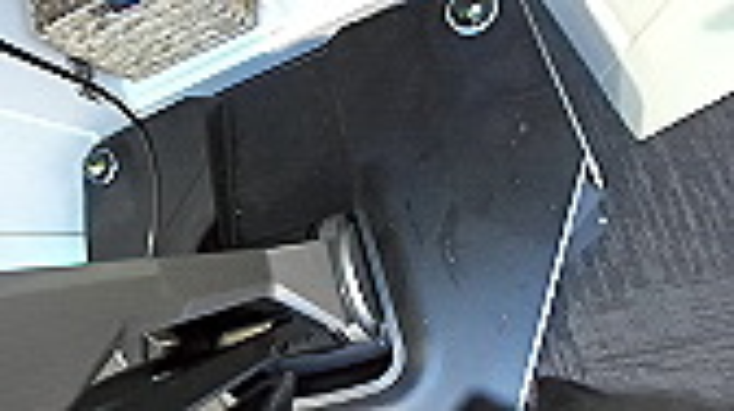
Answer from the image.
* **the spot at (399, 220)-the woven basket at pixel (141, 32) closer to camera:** spot at (399, 220)
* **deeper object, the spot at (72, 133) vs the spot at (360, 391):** spot at (72, 133)
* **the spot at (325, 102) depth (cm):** 48.9
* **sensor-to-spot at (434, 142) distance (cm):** 41.3
